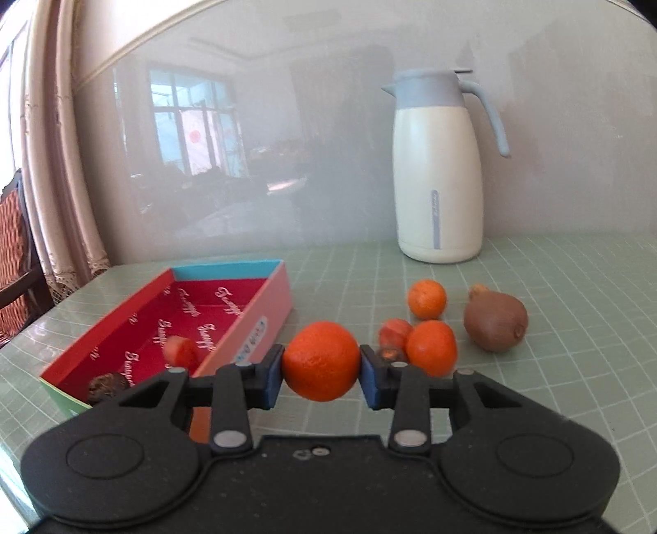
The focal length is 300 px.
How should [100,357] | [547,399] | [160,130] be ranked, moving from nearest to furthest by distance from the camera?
[547,399], [100,357], [160,130]

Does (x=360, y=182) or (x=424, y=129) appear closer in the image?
(x=424, y=129)

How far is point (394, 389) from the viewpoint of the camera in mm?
88

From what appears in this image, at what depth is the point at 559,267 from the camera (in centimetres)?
31.5

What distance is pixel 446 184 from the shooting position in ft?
1.11

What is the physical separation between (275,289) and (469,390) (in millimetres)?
234

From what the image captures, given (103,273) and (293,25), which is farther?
(103,273)

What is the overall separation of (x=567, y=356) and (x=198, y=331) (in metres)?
0.36

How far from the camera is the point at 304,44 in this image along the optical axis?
401 millimetres

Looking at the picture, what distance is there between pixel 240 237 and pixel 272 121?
0.23 m

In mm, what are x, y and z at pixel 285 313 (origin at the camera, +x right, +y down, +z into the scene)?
(-39, 36, 318)

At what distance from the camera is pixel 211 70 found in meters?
0.45

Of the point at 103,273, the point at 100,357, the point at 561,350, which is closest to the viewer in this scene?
the point at 561,350

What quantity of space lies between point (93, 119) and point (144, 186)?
27.6 centimetres

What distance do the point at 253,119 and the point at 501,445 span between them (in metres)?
0.55

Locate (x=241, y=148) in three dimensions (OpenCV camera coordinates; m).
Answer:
(-0.146, -0.234, 0.503)

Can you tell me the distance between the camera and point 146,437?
50 mm

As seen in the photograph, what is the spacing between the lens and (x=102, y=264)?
63.8 cm

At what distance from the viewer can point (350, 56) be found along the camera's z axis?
397 mm

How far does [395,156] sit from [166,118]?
0.47m

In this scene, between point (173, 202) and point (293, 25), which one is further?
point (173, 202)

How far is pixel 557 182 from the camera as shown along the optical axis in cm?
39.1

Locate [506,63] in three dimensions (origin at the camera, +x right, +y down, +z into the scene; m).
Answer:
(0.298, -0.349, 0.335)
